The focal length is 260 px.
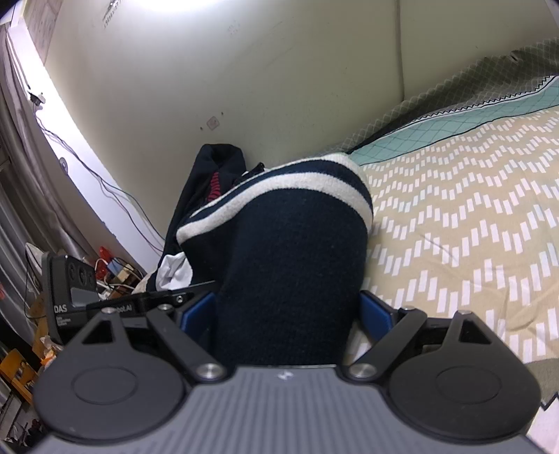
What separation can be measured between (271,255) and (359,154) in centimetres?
31.7

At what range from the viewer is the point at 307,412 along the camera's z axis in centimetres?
4.4

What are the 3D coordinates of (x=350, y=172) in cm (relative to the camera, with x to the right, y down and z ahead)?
(4.8, -4.8, 18.9)

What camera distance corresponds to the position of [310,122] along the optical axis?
1.565ft

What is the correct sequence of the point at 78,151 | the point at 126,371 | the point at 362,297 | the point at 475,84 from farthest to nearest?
the point at 78,151 > the point at 475,84 > the point at 362,297 > the point at 126,371

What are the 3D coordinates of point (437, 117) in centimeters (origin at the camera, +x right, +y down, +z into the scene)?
(22.7, -17.7, 31.6)

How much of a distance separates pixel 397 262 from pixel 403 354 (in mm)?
115

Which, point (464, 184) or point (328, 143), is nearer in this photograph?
point (464, 184)

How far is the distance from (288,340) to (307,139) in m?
0.458

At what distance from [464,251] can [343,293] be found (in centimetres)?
8.4

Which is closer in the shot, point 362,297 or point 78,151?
point 362,297

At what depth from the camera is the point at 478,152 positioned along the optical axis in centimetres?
20.2

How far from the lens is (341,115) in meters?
0.446

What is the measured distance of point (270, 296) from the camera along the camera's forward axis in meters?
0.133

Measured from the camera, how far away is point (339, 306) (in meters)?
0.132

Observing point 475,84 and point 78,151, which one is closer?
point 475,84

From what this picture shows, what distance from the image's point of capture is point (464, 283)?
121 mm

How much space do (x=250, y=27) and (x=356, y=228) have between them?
0.462 meters

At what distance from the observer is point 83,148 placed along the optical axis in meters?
0.731

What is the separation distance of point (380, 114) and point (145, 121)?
1.990 feet

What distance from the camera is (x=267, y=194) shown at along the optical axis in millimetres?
179

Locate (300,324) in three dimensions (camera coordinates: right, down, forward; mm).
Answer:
(7, 43, 122)

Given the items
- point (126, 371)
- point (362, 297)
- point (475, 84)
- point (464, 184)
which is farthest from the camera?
point (475, 84)
